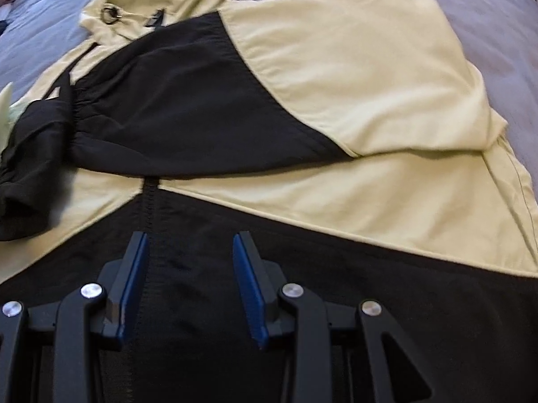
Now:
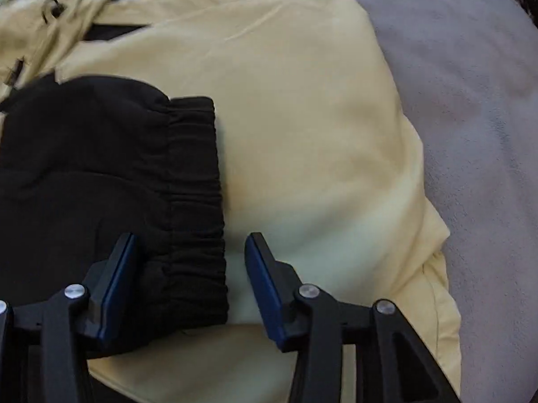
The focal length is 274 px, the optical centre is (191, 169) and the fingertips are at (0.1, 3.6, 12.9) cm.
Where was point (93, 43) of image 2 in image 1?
[242, 0]
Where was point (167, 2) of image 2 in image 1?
out of view
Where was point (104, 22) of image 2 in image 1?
out of view
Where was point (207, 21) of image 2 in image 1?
out of view
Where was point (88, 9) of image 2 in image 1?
out of view
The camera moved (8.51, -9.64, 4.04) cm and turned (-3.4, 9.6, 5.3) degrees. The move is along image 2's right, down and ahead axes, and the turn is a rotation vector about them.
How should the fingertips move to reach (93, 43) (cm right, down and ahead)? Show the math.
Same point in image 1: (242, 0)
Lens distortion: too large to triangulate
Depth ~ 21.9 cm
Right of the camera ~ -8.9 cm
Down from the camera ~ -11.5 cm
From the fingertips = (right, down, depth) - fingertips = (-8.9, -11.5, 21.9) - (0.1, 3.6, 12.9) = (-9.0, -15.1, 9.0) cm
Would closing now pinch that exact spot? no
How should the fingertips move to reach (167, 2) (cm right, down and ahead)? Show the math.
Same point in image 1: out of view, so can't triangulate
Depth ~ 21.0 cm
Right of the camera ~ -2.1 cm
Down from the camera ~ -14.8 cm
From the fingertips = (right, down, depth) - fingertips = (-2.1, -14.8, 21.0) - (0.1, 3.6, 12.9) = (-2.2, -18.4, 8.1) cm
Would closing now pinch that exact spot? no
